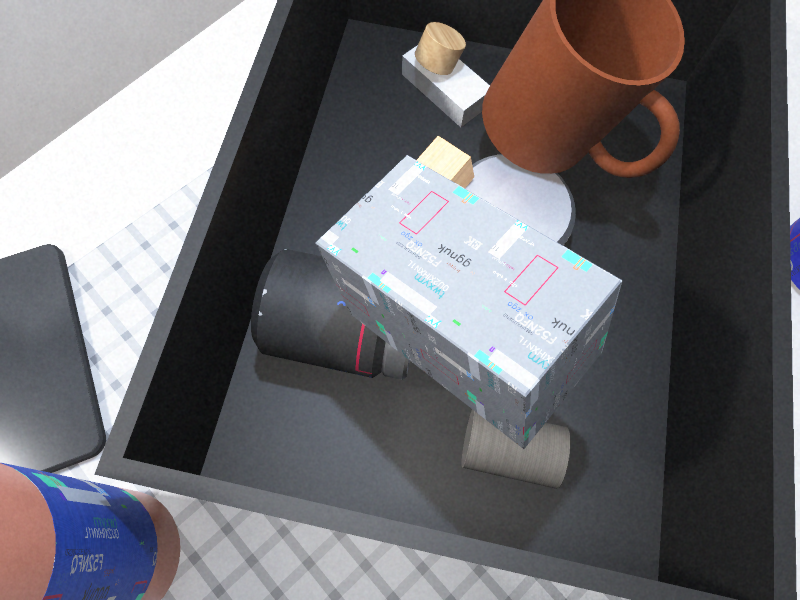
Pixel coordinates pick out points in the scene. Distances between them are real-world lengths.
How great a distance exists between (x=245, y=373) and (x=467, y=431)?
0.486 feet

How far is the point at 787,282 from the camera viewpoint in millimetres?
308

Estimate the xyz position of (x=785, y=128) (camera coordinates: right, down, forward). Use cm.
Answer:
(21.3, -9.5, 34.3)

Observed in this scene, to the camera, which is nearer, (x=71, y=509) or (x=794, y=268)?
(x=71, y=509)

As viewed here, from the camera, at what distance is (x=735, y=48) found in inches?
16.35

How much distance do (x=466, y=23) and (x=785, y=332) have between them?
335mm

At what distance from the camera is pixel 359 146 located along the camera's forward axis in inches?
18.54

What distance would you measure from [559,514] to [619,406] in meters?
0.081

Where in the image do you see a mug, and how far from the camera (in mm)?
(578, 99), 346 mm

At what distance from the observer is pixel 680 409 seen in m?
0.383

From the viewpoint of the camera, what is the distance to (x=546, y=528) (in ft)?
1.227

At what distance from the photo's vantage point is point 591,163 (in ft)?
1.542

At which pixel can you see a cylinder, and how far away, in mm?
[513,459], 355 mm

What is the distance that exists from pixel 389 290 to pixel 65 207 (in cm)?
30.7

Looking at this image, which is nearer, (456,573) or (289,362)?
(456,573)

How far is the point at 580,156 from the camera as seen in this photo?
1.348ft

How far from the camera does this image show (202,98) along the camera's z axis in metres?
0.488

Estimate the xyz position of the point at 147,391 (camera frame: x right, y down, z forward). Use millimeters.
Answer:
(-115, 42, 281)
